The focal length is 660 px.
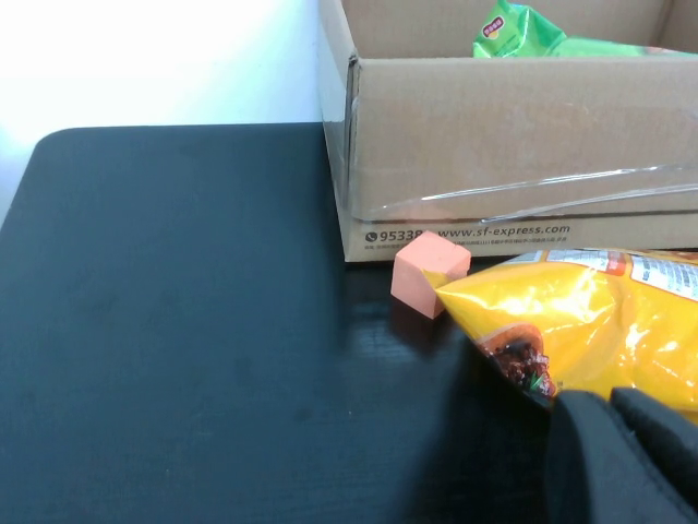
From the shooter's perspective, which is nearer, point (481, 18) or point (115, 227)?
point (115, 227)

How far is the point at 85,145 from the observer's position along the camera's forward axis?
1.895 feet

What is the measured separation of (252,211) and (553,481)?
423 mm

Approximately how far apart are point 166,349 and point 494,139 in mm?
237

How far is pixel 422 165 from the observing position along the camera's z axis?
411 mm

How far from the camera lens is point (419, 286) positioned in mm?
417

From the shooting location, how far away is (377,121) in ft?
1.265

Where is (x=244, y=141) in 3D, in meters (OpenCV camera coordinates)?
(-0.090, -0.117, 0.594)

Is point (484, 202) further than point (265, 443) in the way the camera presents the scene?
Yes

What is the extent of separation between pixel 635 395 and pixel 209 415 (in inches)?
11.38

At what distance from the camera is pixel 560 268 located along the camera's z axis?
1.013 feet

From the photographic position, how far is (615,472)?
84 mm

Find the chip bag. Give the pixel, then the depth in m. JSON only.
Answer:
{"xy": [588, 328], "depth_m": 0.293}

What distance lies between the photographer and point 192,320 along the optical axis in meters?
0.419

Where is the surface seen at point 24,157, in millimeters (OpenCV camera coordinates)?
(-297, -105, 616)

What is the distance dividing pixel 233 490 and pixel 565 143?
0.283 metres

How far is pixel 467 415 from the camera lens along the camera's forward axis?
1.213 feet

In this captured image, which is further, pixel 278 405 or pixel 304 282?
pixel 304 282
